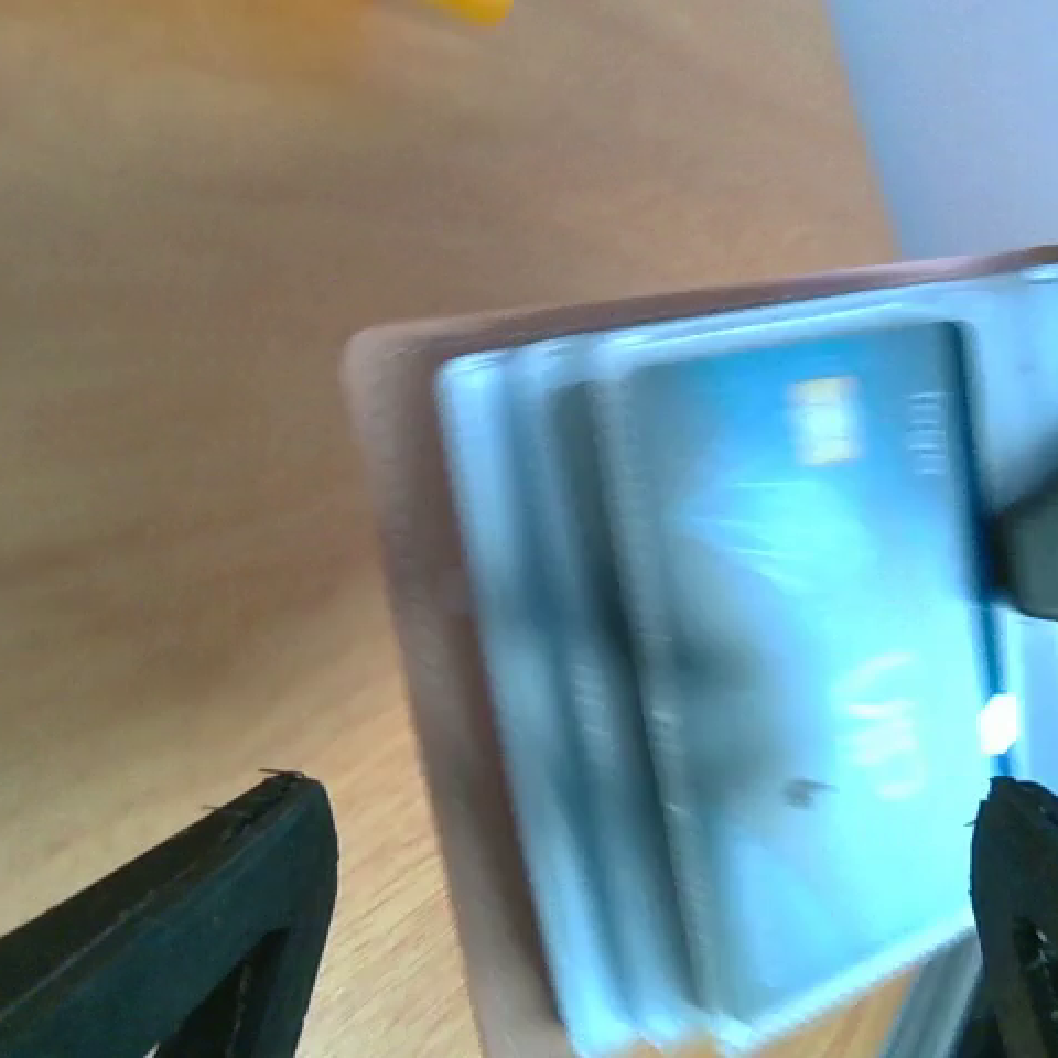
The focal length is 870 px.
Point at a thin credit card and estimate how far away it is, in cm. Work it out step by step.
Pixel: (794, 483)
Edge pixels: (777, 346), (838, 992)
Apparent span = √((838 − 777)² + (992 − 346)²) = 649 px
Physical span ≈ 8.7 cm
Distance = focal length × physical span ÷ apparent span = 870 × 8.7 ÷ 649 = 11.7 cm
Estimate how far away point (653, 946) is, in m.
0.109
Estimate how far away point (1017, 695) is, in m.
0.127
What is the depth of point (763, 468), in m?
0.109
